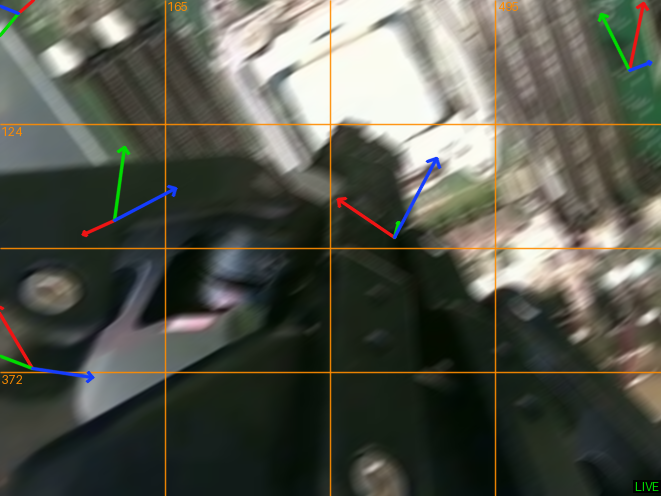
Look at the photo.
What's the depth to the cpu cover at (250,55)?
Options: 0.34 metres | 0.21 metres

0.21 metres

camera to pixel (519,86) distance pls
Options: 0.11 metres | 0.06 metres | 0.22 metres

0.22 metres

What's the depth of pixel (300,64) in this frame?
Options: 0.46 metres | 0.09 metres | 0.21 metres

0.21 metres

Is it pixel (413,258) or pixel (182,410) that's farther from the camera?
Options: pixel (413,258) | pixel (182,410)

pixel (413,258)

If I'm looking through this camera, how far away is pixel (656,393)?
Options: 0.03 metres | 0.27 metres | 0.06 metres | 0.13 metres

0.27 metres

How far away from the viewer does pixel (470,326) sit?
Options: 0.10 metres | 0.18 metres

0.10 metres

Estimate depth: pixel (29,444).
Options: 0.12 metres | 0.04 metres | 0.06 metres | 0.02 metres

0.06 metres

